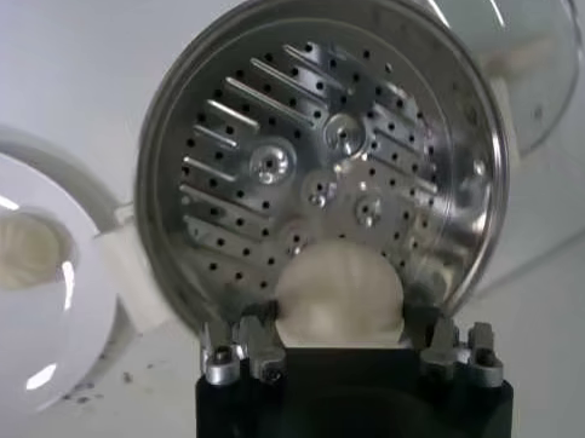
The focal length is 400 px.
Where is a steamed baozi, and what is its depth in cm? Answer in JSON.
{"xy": [15, 248], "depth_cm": 38.7}
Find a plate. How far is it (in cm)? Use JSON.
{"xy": [19, 349], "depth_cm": 44.7}
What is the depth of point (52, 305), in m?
0.446
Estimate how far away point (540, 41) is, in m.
0.501
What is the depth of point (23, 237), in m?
0.394
